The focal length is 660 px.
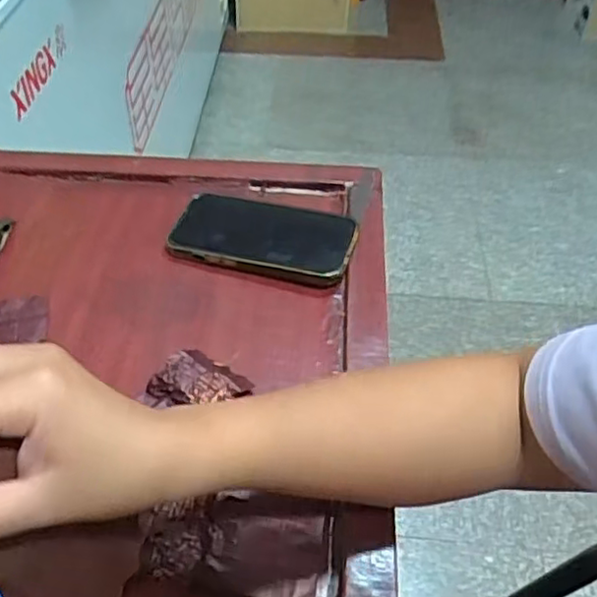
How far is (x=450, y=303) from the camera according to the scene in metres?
1.579

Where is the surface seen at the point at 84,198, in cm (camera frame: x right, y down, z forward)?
(-20.0, -9.4, 60.6)

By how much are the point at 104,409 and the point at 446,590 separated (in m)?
1.002

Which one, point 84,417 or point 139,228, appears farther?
point 139,228

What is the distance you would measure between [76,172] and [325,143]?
1562 mm

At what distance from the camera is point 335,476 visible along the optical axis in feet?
1.130

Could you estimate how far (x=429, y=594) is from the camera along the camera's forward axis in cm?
110.5

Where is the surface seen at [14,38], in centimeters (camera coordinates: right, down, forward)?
(-46.0, -42.0, 105.3)

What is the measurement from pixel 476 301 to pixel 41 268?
1.234 metres

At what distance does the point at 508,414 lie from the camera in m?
0.377

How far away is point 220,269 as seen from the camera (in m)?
0.532

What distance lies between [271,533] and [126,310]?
22.0 cm

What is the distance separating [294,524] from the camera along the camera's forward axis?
0.382 metres

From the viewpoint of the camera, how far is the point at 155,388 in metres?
0.438

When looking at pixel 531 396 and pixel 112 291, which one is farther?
pixel 112 291

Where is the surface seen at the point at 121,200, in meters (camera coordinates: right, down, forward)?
(-0.165, -0.091, 0.605)

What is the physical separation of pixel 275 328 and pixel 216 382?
79 millimetres

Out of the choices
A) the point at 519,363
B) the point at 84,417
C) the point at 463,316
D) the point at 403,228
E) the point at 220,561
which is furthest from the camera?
the point at 403,228

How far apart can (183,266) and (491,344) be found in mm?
1115

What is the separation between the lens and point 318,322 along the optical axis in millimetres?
501

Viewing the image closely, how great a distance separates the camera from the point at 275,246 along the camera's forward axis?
53.6cm

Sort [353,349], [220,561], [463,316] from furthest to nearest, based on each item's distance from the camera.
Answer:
[463,316]
[353,349]
[220,561]

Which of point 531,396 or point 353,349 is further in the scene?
point 353,349
